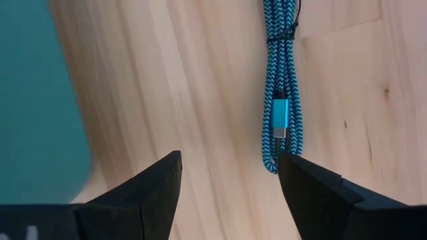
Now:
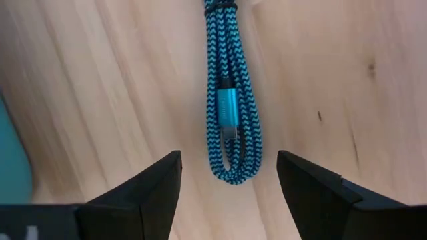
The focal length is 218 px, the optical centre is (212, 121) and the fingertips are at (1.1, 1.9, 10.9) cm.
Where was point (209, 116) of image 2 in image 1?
[266, 119]
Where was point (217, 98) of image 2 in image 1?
[272, 105]
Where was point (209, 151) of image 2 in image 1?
[263, 146]
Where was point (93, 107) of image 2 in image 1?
[156, 106]
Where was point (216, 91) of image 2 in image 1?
[273, 100]
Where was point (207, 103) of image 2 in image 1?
[264, 108]
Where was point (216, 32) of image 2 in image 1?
[277, 56]
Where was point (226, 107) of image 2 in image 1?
[279, 113]
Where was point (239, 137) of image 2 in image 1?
[285, 137]
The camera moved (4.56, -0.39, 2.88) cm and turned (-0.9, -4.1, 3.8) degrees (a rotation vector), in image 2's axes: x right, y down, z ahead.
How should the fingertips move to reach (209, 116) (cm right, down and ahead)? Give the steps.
Match in image 1: (266, 119)
Lens distortion: small
Corrected for the turn = (266, 119) rotated by (0.9, 4.1, -3.8) degrees = (283, 111)
Parallax in x = 283 − 209 = 74 px
Pixels from centre = 283 − 212 = 71 px
Depth = (focal length × move right − pixels from centre × move ahead) / parallax = (218 × 4.56 − 71 × 2.88) / 74 = (994.08 − 204.48) / 74 = 789.6 / 74 = 10.7 cm
Right of the camera = (x − centre x) × depth / focal length = (209 − 212) × 10.7 / 218 = -0.1 cm
Down from the camera = (y − centre y) × depth / focal length = (116 − 121) × 10.7 / 218 = -0.2 cm
From the fingertips = (right, down, depth) − fingertips = (-0.1, -0.2, 10.7) − (1.1, 1.9, 10.9) = (-1.2, -2.1, -0.2) cm
Is that point where the fingertips would close? no
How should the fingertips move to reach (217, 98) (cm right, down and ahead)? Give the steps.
Match in image 1: (272, 105)
Lens distortion: small
Corrected for the turn = (272, 105) rotated by (0.9, 4.1, -3.8) degrees = (288, 97)
Parallax in x = 288 − 217 = 71 px
Pixels from centre = 288 − 212 = 76 px
Depth = (focal length × move right − pixels from centre × move ahead) / parallax = (218 × 4.56 − 76 × 2.88) / 71 = (994.08 − 218.88) / 71 = 775.2 / 71 = 10.9 cm
Right of the camera = (x − centre x) × depth / focal length = (217 − 212) × 10.9 / 218 = 0.2 cm
Down from the camera = (y − centre y) × depth / focal length = (98 − 121) × 10.9 / 218 = -1.2 cm
From the fingertips = (right, down, depth) − fingertips = (0.2, -1.2, 10.9) − (1.1, 1.9, 10.9) = (-0.9, -3.1, 0.0) cm
Is that point where the fingertips would close? no
